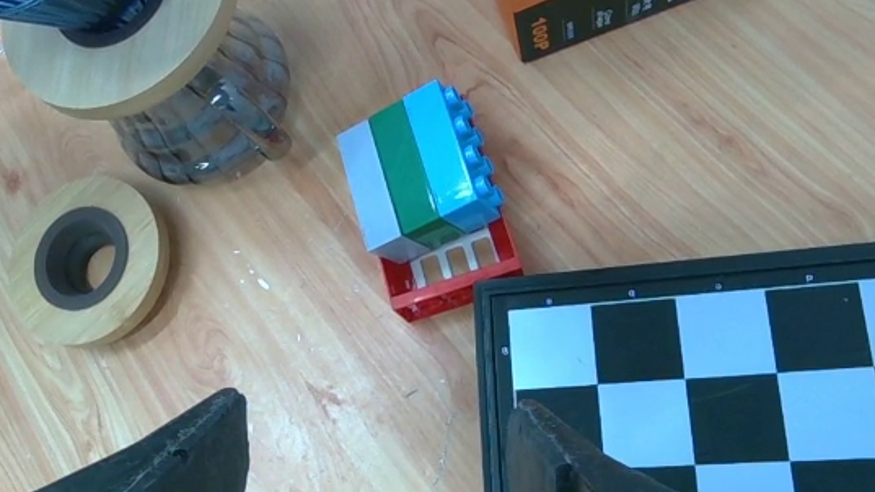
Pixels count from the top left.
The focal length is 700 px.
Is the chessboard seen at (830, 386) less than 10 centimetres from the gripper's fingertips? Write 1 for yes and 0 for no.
0
